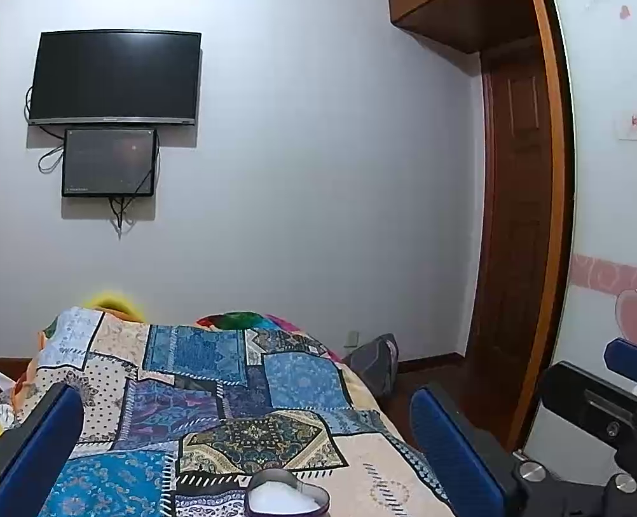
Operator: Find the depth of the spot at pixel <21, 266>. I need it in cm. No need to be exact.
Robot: Somewhere near 132 centimetres.
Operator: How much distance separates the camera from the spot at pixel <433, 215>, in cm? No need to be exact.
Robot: It's 221 centimetres away.
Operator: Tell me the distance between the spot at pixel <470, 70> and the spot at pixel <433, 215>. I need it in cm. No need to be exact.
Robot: Close to 105 centimetres.
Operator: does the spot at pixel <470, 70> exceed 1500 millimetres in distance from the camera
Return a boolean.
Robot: true
